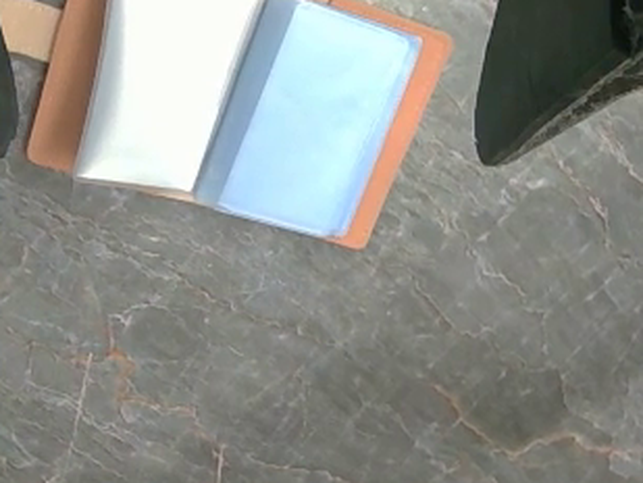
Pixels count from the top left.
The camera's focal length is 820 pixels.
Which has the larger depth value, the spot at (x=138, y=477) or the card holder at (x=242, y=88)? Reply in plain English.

The spot at (x=138, y=477) is farther.

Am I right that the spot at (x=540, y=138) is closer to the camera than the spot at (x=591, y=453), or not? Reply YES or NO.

YES.

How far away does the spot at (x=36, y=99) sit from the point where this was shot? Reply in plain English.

Close to 325 millimetres.

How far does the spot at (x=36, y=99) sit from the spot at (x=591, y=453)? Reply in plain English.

approx 373 millimetres

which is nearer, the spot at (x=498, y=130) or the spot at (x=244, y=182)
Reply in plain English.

The closer one is the spot at (x=498, y=130).

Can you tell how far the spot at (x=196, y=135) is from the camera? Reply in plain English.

Maybe 340 millimetres.

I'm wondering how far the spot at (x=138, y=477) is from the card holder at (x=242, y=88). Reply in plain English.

Looks like 212 millimetres.

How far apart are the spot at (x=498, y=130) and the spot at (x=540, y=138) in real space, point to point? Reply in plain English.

~9 millimetres

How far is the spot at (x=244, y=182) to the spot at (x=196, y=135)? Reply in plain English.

It comes to 30 millimetres.

